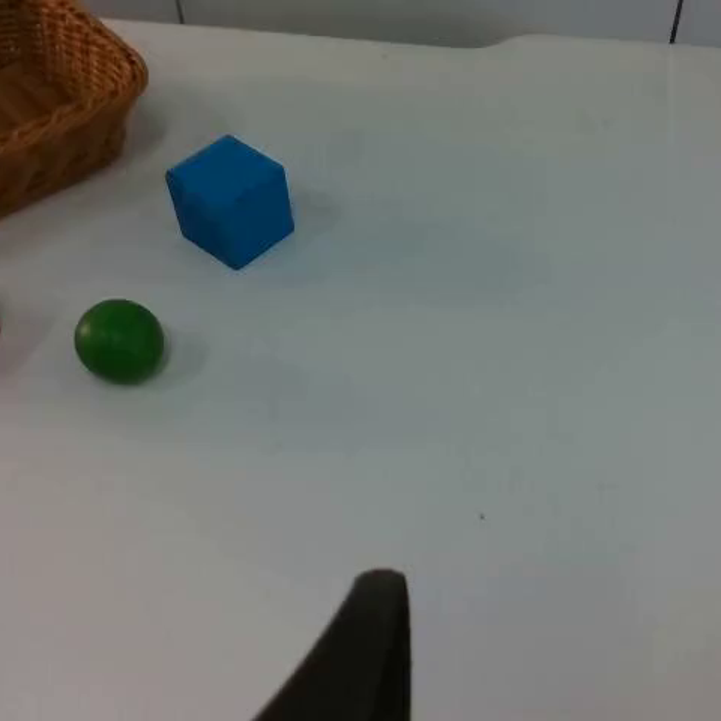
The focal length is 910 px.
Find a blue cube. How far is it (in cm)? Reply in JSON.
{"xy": [229, 188], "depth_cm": 52.3}
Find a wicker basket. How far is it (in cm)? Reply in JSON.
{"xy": [54, 81], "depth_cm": 64.1}
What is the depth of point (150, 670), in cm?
39.2
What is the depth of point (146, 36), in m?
0.72
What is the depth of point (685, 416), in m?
0.48
